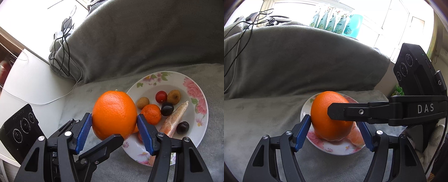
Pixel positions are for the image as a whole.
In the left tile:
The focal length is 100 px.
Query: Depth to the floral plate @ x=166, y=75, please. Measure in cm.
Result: 16.5 cm
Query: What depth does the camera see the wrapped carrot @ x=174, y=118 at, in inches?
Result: 4.6 in
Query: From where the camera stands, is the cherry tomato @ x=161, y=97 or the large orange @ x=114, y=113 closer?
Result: the large orange
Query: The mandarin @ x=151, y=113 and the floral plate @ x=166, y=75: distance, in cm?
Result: 8.4 cm
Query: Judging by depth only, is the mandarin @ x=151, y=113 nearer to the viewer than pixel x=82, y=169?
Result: no
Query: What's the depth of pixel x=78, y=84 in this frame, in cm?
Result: 48.8 cm
